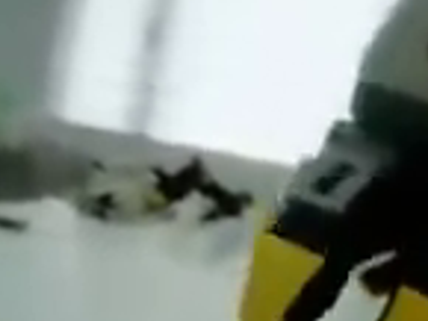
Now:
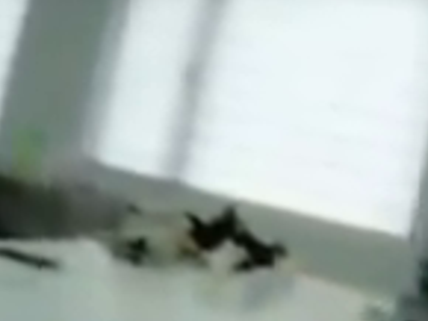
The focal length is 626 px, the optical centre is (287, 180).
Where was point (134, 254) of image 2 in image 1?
[100, 210]
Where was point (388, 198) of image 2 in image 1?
hidden
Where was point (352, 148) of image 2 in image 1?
[317, 95]
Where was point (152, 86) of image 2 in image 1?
[113, 41]
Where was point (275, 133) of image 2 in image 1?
[239, 83]
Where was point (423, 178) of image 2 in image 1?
hidden
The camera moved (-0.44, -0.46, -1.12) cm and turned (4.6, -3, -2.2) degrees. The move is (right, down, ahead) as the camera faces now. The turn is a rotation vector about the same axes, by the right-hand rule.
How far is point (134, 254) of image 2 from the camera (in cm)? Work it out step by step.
Match in image 1: (100, 210)
Lens distortion: too large to triangulate
Estimated depth: about 169.3 cm
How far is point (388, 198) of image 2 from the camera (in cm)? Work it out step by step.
Match in image 1: hidden, so can't triangulate
Estimated depth: about 255.2 cm
